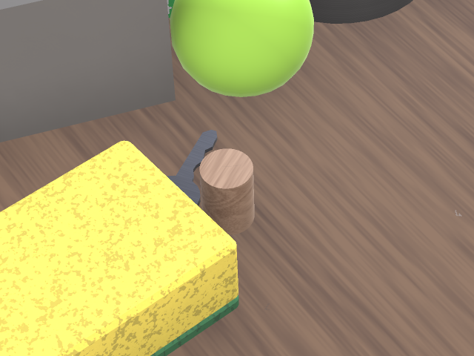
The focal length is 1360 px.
Question: Is pixel (x=178, y=290) set back farther from the camera than pixel (x=150, y=86)? Yes or no?
Answer: No.

Question: Looking at this photo, what's the depth of the cylinder near (x=228, y=189)?
Answer: I'd estimate 21.5 inches.

Question: Pixel (x=150, y=86) from the cylinder near (x=228, y=189), distance?
Answer: Just about 3.4 inches.

